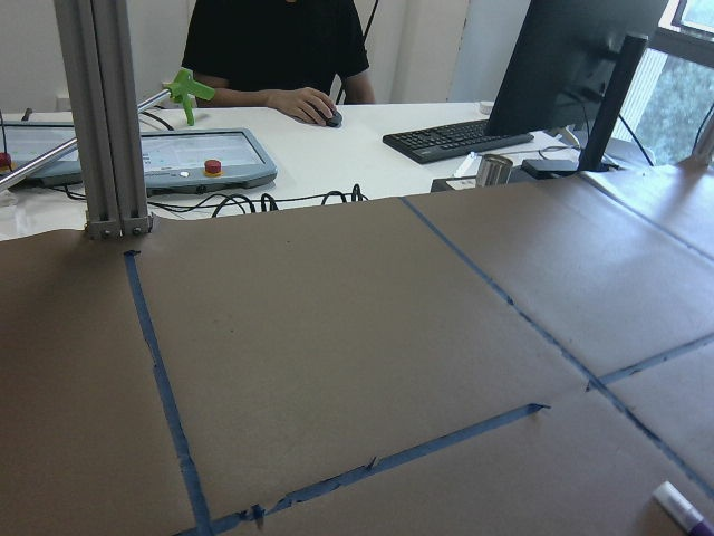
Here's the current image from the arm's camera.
Quick one: how much further out is the point at [324, 65] than the point at [183, 212]? Tell me briefly. Answer: Close to 0.647 meters.
is the point at [304, 457] closer than 0.2 meters to the camera
Yes or no? Answer: no
Give me the depth of the point at [99, 227]. Tell me briefly. Answer: It's roughly 0.578 meters from the lens.
Which lies at a shorter distance from the camera: the point at [320, 38] or the point at [621, 373]? Tell me briefly. Answer: It's the point at [621, 373].
Would the point at [531, 57] be more than 0.7 meters from the camera in this shot? Yes or no? Answer: yes
In the actual world, the point at [183, 212] is how far from the point at [324, 65]? Tell me briefly. Answer: Somewhere around 0.839 meters.
how far between the point at [320, 38] and the point at [99, 227]
Tell me briefly. Answer: They're about 1.088 meters apart.
